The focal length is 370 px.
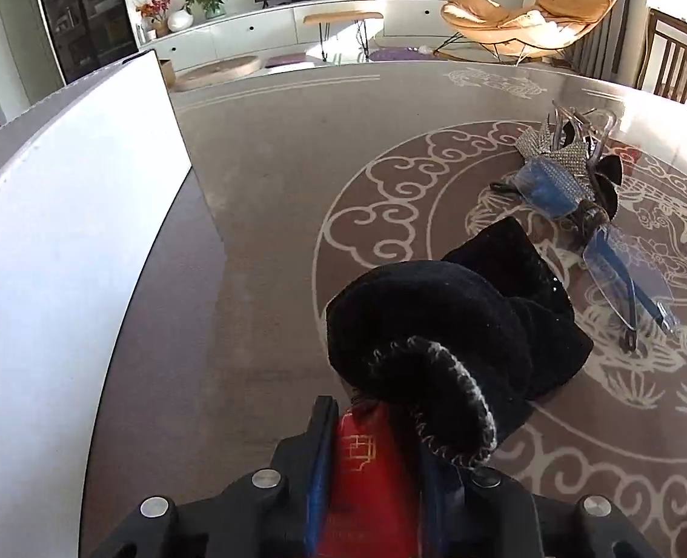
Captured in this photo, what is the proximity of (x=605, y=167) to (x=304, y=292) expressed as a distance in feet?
0.611

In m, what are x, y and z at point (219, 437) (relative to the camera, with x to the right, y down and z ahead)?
(-0.049, 0.060, 0.129)

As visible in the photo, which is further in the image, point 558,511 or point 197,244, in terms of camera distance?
point 197,244

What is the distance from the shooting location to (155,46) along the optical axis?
224.4 centimetres

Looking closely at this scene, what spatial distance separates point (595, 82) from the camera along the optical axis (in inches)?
15.00

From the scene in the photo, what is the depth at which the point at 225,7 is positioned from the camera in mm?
2218

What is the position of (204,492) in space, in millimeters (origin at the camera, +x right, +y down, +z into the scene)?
(-53, 77, 114)

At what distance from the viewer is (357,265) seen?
17.9cm

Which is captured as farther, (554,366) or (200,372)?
(200,372)

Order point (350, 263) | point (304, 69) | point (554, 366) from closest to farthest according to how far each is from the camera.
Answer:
point (554, 366), point (350, 263), point (304, 69)

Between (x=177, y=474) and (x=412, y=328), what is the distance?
10.7 cm

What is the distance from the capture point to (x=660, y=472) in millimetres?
91

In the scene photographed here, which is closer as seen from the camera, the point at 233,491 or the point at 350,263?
the point at 233,491

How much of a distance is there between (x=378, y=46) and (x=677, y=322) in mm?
2823

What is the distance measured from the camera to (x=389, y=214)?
7.96 inches

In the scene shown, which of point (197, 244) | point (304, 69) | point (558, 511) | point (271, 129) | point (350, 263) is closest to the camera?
point (558, 511)

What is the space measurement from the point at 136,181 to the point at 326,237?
0.122m

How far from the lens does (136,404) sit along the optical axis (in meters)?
0.142

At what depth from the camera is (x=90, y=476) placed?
0.392ft

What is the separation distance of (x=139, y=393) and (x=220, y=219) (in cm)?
11.5

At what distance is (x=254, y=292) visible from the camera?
17.6 centimetres

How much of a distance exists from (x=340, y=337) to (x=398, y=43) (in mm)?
2871

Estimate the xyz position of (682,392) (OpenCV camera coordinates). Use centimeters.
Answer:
(15.1, 4.7, 10.9)
